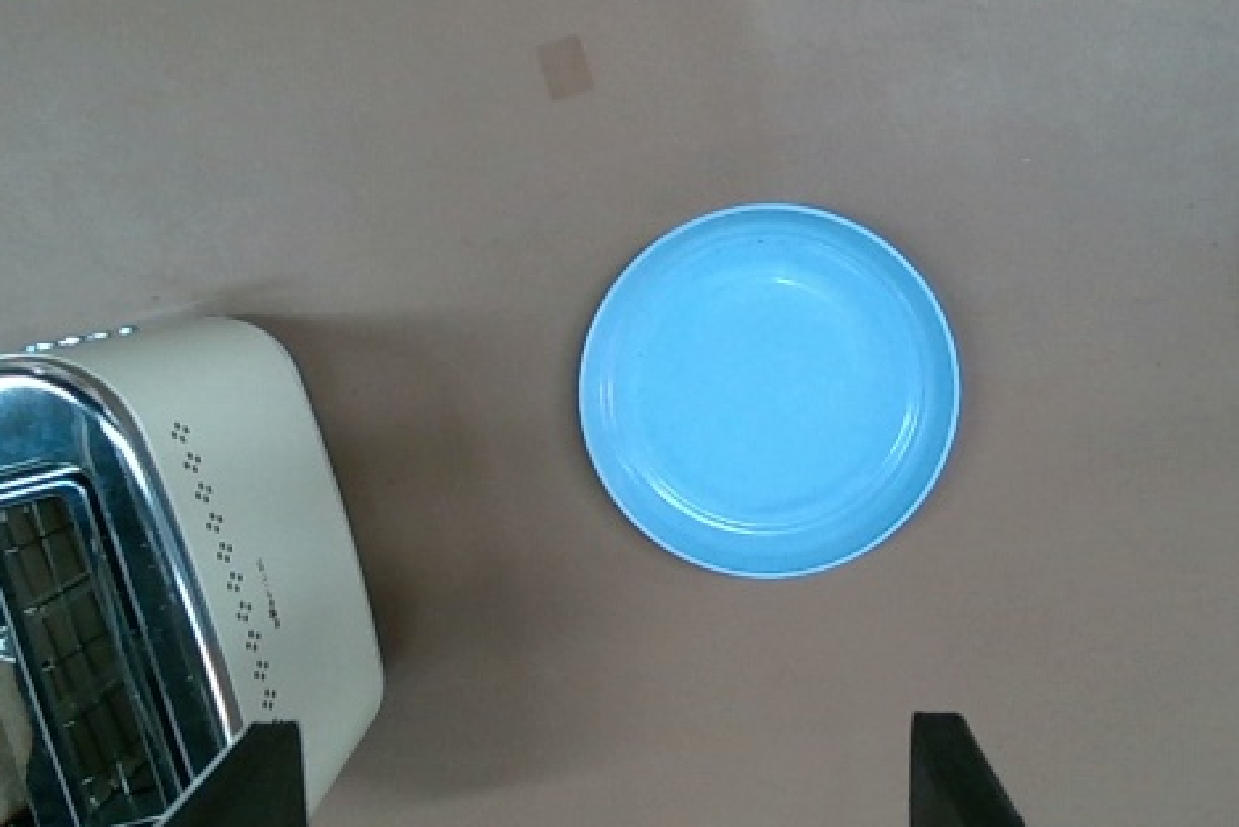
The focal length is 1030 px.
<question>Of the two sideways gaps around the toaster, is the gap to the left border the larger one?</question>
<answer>No.</answer>
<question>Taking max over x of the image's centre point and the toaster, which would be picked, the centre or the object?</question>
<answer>The centre.</answer>
